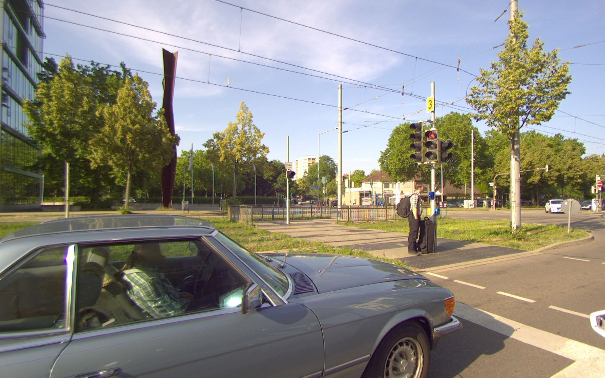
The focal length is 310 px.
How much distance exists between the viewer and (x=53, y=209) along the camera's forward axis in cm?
2923

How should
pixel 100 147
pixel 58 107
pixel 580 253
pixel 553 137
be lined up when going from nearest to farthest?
pixel 580 253, pixel 58 107, pixel 100 147, pixel 553 137

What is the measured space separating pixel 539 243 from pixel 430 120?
4.56 meters

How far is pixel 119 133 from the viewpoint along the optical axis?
23.9m

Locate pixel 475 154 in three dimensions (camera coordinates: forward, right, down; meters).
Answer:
(61.01, 33.65, -6.87)

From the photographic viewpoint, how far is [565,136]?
70990 millimetres

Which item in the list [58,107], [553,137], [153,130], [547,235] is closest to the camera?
[547,235]

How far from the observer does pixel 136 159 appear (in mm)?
28366

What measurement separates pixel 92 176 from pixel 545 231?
3830 centimetres

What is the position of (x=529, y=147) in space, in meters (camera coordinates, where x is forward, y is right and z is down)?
(58.96, 42.62, -7.98)

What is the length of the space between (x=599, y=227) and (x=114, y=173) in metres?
37.5

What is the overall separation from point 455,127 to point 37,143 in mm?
53357

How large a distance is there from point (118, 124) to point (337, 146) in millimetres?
16622

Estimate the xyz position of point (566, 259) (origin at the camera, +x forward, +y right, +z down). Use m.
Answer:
(7.01, 5.91, 1.47)

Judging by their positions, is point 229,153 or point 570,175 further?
point 570,175

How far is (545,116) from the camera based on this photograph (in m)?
9.33

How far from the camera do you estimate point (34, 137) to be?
1179 centimetres

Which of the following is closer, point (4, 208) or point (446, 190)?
point (4, 208)

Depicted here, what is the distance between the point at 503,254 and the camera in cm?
757

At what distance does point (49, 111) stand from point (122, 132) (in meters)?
14.5

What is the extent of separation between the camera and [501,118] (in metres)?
9.53

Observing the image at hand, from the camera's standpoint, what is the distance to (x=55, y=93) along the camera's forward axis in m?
11.6

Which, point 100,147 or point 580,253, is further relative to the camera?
point 100,147
